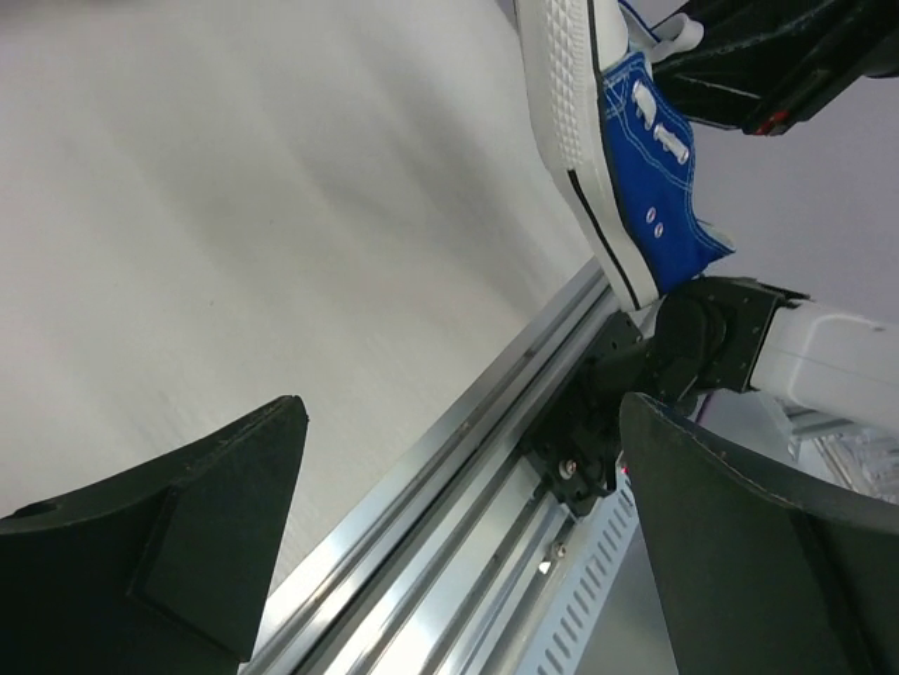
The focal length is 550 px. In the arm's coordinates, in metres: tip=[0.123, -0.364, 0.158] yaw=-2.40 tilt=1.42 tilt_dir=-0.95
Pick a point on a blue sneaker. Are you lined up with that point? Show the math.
Blue sneaker: at (613, 144)
Spot straight below the gripper: (261, 500)
Error right in the picture ≈ 0.064 m
Error up in the picture ≈ 0.130 m
Picture right, in the arm's axes = (cos(yaw), sin(yaw)) = (cos(-2.40), sin(-2.40)) = (-0.737, -0.675)
Picture up, in the arm's axes = (-sin(yaw), cos(yaw)) = (0.675, -0.737)
Move = error right * picture right + error up * picture up = 0.064 * (-0.737, -0.675) + 0.130 * (0.675, -0.737) = (0.041, -0.139) m
New position = tip + move = (0.123, -0.364) + (0.041, -0.139) = (0.164, -0.503) m
Distance to move = sqrt(0.041^2 + (-0.139)^2) = 0.145 m
Lined up (within 0.02 m)? 0.145 >= 0.02, so no
